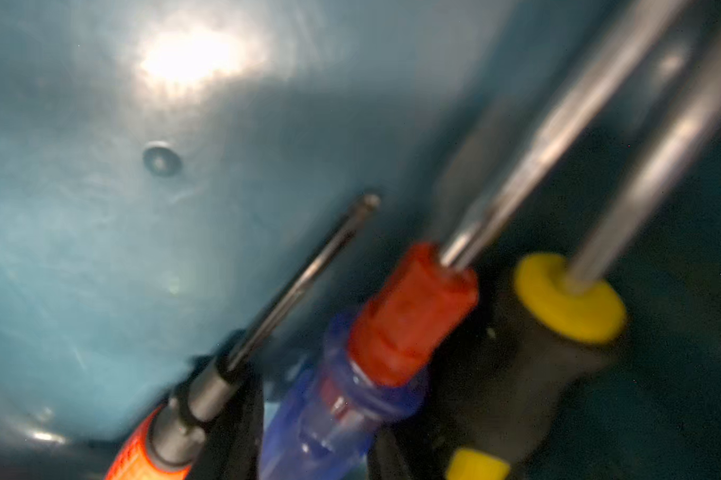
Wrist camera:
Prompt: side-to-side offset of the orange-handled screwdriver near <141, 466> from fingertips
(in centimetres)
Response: left 4.6

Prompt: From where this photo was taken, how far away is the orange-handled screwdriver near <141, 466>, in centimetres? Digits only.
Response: 9.2

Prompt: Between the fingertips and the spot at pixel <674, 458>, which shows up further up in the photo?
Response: the fingertips

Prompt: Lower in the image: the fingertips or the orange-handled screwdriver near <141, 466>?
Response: the orange-handled screwdriver near <141, 466>

